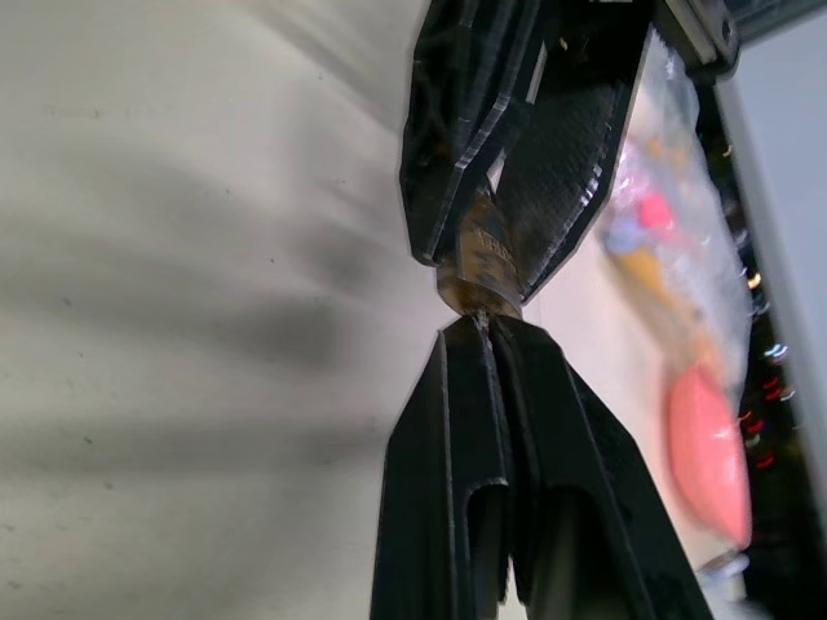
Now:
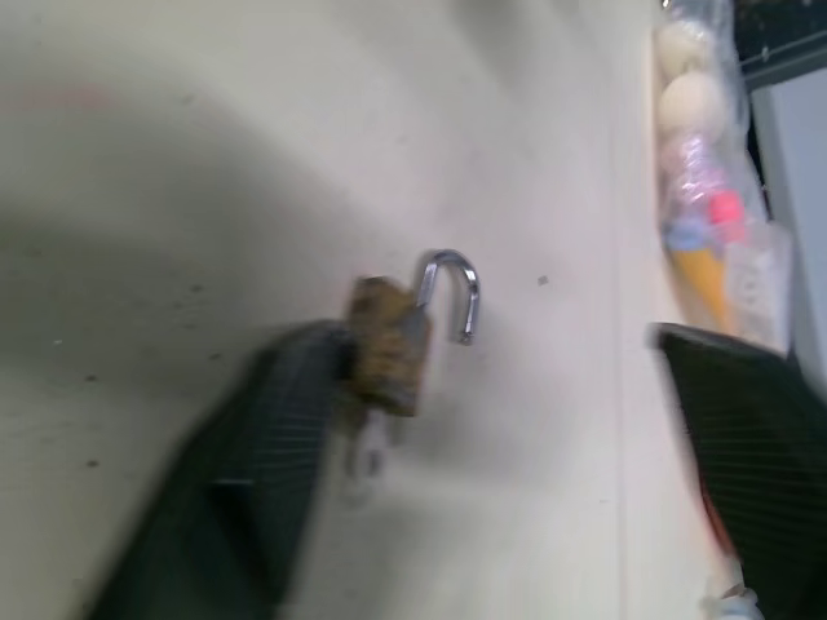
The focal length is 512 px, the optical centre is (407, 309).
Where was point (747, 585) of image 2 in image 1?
on the gripper
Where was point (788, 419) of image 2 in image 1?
on the gripper
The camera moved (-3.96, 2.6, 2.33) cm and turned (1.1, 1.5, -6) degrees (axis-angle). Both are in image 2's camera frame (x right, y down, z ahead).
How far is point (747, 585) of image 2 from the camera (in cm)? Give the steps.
Same point in image 1: it moves with the camera, so can't triangulate
Depth by eye ≈ 7.2 cm
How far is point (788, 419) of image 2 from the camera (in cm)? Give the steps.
Same point in image 1: it moves with the camera, so can't triangulate
Depth by eye ≈ 6.7 cm
